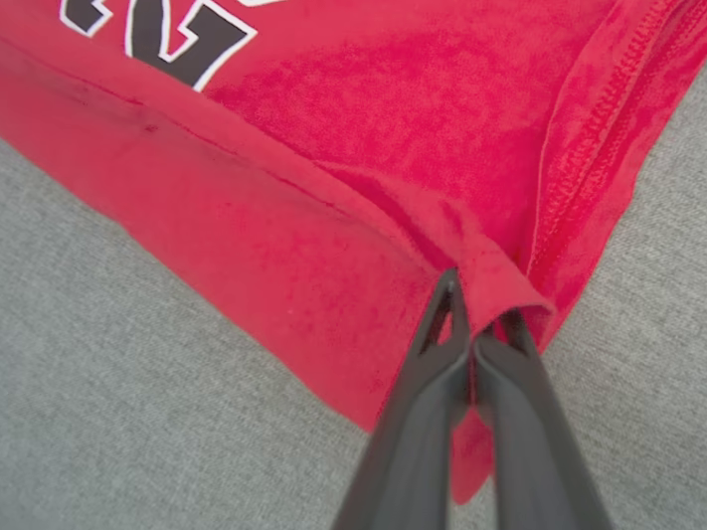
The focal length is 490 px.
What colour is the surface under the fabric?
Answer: The surface is grey.
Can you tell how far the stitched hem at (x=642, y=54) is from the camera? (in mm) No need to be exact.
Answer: 136
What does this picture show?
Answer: A gripper is pinching a fold of a red garment that is lying on a grey surface.
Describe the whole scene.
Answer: A red garment with black, white-edged lettering or numbering at the top left is spread over a plain grey surface. Two dark gripper fingers reach in from the bottom and hold a bunched part of the cloth. Stitched seams run along the fabric on the right.
